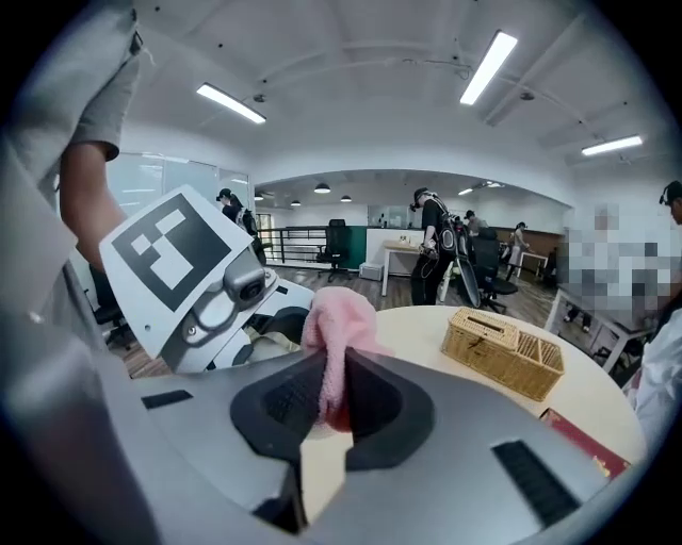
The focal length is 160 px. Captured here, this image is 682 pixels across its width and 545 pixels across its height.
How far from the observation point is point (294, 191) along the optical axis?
4.753 m

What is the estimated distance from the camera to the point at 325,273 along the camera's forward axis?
11.847 ft

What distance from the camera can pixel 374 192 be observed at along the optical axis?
442.6 centimetres

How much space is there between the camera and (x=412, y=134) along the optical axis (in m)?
2.422

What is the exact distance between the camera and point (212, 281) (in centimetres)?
7.8

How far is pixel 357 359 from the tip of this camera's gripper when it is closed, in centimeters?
2.3

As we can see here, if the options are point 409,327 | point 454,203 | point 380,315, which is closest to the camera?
point 409,327

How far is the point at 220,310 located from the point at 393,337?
473mm

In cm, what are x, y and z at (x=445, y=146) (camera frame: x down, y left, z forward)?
(-239.5, -204.6, 233.4)

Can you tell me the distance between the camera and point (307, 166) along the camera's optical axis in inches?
123.39

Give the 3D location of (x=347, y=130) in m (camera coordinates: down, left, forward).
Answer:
(-2.845, -0.146, 2.681)

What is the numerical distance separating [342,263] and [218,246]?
3.369 m

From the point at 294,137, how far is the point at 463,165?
359.8 cm

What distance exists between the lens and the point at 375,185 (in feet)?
14.284

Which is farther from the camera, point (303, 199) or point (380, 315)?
point (303, 199)

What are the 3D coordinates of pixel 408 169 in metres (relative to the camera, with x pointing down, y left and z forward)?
(-1.942, -1.323, 2.704)

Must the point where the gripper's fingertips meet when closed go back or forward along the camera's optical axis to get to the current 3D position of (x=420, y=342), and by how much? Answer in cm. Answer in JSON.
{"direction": "forward", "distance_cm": 31.6}

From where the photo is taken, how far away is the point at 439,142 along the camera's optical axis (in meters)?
2.340

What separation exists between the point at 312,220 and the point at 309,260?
1782 mm

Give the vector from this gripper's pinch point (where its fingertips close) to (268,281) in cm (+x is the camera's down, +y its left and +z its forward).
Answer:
(-4.3, 5.3, 1.9)

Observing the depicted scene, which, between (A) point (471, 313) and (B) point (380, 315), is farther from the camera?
(B) point (380, 315)

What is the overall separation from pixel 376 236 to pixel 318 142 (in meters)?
2.409

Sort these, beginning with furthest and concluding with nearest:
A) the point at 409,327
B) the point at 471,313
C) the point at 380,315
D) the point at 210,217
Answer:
1. the point at 380,315
2. the point at 409,327
3. the point at 471,313
4. the point at 210,217

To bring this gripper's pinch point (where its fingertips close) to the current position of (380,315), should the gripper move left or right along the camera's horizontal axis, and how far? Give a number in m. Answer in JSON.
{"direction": "right", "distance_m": 0.158}

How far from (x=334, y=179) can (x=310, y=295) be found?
5.111 m

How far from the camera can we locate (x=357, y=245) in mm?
3275

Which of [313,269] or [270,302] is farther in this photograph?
[313,269]
